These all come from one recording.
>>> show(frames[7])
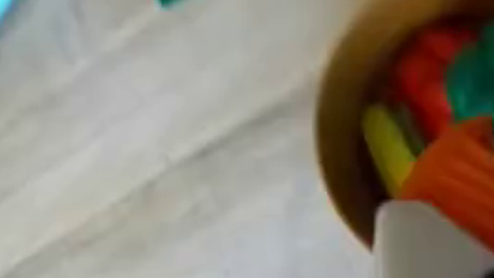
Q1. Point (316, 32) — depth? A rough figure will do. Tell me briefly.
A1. The depth of point (316, 32) is 0.43 meters.

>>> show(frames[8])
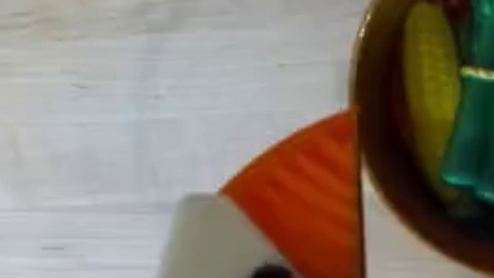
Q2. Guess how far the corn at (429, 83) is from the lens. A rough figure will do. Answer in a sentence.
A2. Relative to the camera, the corn at (429, 83) sits at a depth of 0.28 meters.

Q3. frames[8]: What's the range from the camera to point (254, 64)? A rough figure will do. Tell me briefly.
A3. Looking through the camera, point (254, 64) is about 0.36 meters away.

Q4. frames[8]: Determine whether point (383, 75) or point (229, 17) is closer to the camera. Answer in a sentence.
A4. Weighing point (383, 75) against point (229, 17) for camera distance, the nearer is point (383, 75).

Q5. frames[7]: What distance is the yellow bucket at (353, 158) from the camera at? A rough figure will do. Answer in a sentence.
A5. The camera is separated from the yellow bucket at (353, 158) by 0.37 meters.

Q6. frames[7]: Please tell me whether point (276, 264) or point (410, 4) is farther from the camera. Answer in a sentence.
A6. Looking at point (276, 264) and point (410, 4), the one further back is point (276, 264).

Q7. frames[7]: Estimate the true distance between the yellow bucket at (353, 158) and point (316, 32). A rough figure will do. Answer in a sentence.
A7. In the real scene, the yellow bucket at (353, 158) and point (316, 32) are separated by 0.10 meters, point to point.

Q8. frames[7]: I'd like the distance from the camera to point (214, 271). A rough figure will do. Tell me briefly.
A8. The camera sees point (214, 271) at a depth of 0.47 meters.

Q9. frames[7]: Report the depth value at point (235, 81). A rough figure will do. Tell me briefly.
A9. Measured from the camera, point (235, 81) is 0.46 meters away.

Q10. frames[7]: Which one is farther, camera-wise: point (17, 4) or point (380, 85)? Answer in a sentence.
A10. Between point (17, 4) and point (380, 85), the greater distance from the camera belongs to point (17, 4).

